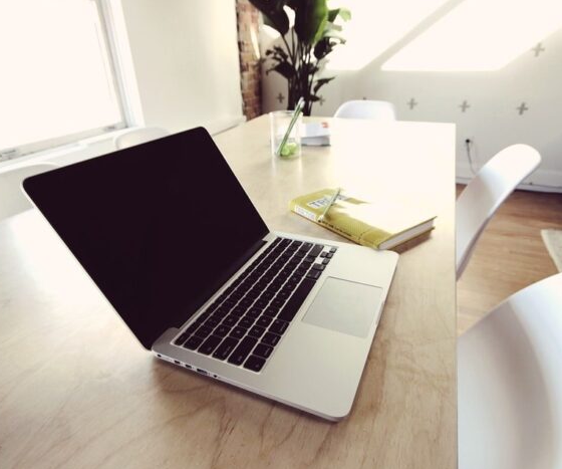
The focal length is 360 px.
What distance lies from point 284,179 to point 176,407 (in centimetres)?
77

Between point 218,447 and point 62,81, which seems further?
point 62,81

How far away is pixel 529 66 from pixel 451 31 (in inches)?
23.8

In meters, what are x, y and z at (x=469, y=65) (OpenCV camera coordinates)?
(1.42, -1.27, 2.70)

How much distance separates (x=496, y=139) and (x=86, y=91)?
2.89 meters

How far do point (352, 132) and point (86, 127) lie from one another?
1518 mm

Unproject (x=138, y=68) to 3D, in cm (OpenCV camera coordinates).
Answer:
(-82, -96, 210)

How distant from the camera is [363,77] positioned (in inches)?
120

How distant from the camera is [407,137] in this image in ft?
4.73

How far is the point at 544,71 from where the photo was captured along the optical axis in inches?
99.7

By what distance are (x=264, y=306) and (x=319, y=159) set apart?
0.83 m

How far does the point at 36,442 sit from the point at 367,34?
3221 mm

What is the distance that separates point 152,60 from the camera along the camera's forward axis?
2.18 metres

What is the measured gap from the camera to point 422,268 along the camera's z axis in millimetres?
625

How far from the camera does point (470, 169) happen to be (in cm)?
298

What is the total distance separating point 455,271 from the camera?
2.00 feet

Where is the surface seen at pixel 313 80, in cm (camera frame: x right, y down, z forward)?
(28, -129, 303)

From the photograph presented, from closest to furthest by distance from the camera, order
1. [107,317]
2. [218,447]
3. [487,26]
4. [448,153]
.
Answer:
[218,447], [107,317], [448,153], [487,26]

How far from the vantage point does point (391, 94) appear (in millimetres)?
3014

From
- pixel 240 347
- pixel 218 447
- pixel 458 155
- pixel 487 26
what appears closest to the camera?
pixel 218 447

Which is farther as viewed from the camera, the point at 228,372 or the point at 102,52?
the point at 102,52

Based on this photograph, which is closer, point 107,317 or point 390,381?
point 390,381

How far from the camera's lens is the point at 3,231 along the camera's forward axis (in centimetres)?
83
